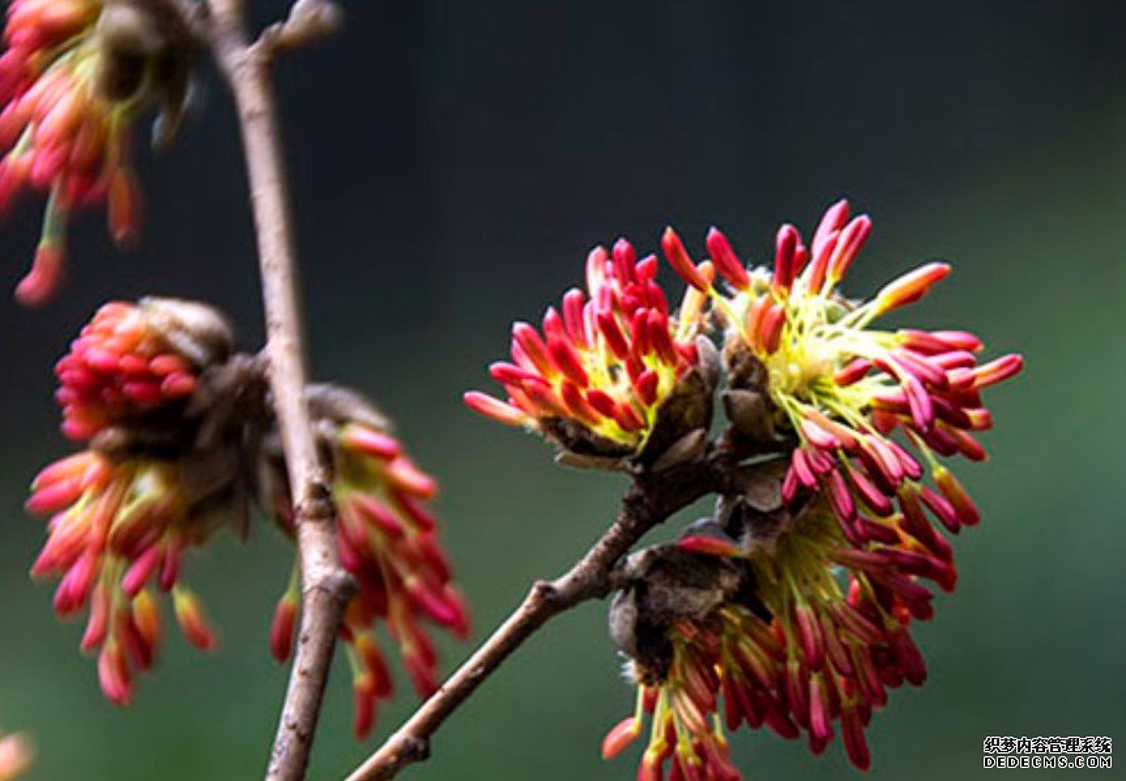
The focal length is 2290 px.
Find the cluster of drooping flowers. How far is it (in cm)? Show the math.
Pixel: (208, 479)
Edge pixels: (59, 401), (466, 628)
Size in the image = √((466 − 59)² + (628 − 401)²) = 466 px
True size ≈ 2.3 cm
Depth = focal length × true size ÷ size in the image = 2290 × 2.3 ÷ 466 = 11.3 cm
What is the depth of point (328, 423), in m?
0.11
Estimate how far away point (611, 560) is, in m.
0.11
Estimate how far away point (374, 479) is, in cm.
11.5
